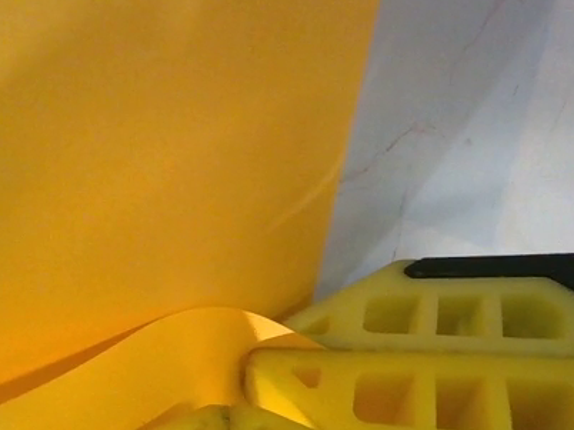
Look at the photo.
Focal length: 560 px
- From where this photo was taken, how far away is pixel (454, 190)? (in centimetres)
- 18.4 cm.
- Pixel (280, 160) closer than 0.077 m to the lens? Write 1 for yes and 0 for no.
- 0
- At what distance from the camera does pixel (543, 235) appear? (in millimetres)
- 301 mm.
